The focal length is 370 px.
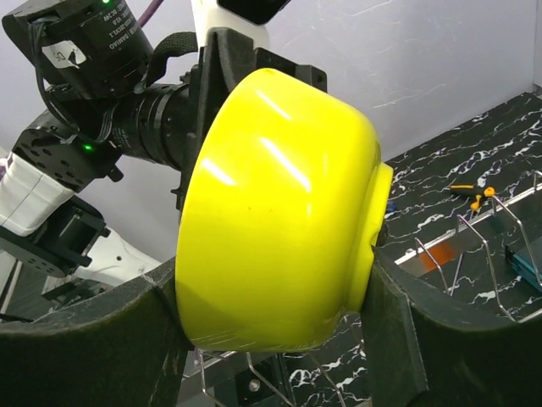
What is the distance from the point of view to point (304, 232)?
9.9 centimetres

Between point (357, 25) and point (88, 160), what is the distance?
21.26 inches

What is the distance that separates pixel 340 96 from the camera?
71.7 cm

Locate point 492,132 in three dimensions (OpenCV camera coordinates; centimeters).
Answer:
(47.6, -15.2, 75.0)

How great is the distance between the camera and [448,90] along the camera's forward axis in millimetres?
759

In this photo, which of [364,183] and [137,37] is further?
[137,37]

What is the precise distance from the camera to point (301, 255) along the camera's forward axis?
0.325 ft

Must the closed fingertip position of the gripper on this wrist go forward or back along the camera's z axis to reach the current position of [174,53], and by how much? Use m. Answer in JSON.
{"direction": "forward", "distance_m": 0.091}

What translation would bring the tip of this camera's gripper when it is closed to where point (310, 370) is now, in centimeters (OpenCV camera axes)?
(6.0, 25.2, 44.0)

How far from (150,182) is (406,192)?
0.523m

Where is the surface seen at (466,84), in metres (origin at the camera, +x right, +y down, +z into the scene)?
(0.422, -0.257, 0.759)

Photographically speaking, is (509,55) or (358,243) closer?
(358,243)

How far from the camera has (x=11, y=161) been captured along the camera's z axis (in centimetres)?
35.5

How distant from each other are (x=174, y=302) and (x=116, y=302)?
0.021 metres

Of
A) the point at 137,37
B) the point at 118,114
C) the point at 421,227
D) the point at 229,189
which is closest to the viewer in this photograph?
the point at 229,189

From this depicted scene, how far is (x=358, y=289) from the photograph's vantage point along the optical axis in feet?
0.378

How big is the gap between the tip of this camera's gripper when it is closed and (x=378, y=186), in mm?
50

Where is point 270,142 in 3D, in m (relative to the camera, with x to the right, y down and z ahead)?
(0.000, -0.017, 0.104)

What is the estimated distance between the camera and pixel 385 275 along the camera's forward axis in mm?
102

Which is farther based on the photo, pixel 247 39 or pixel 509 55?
pixel 509 55

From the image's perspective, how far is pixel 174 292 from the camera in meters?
0.106

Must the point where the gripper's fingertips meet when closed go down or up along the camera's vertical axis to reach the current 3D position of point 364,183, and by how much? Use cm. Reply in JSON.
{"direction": "up", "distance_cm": 2.5}

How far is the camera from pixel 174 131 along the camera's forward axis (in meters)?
0.228

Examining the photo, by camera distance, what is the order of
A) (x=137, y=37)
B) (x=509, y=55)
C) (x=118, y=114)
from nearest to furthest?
(x=137, y=37) < (x=118, y=114) < (x=509, y=55)

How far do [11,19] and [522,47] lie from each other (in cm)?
88.0

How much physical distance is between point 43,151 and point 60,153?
0.83 inches

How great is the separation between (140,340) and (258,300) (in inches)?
1.25
